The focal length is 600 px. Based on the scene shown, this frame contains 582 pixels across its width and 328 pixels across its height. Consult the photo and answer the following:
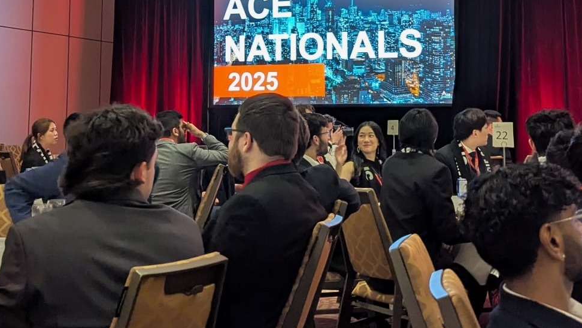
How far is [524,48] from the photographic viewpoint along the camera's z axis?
22.5ft

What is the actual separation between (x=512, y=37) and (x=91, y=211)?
6547 millimetres

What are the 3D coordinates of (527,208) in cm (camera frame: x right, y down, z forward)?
(44, 8, 111)

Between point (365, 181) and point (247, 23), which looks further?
point (247, 23)

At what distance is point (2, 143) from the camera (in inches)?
296

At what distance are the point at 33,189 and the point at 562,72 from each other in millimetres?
6124

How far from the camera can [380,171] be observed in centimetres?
472

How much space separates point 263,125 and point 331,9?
5.62 metres

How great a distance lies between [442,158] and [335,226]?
96.9 inches

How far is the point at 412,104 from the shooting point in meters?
6.91

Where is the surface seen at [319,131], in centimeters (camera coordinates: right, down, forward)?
(16, -19, 344)

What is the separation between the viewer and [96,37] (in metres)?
8.57

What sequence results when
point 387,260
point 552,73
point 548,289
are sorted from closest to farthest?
point 548,289, point 387,260, point 552,73

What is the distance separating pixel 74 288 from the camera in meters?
1.24

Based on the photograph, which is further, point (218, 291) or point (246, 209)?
point (246, 209)

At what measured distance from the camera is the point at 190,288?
4.07 ft

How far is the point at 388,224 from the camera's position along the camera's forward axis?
298cm

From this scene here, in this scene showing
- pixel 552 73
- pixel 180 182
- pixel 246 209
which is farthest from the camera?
pixel 552 73

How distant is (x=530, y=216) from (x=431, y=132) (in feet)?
6.56

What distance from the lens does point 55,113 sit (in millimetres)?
8112

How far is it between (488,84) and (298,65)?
2.24 m

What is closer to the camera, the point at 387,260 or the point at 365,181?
the point at 387,260

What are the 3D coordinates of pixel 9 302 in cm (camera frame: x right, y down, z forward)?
(-56, 27, 120)
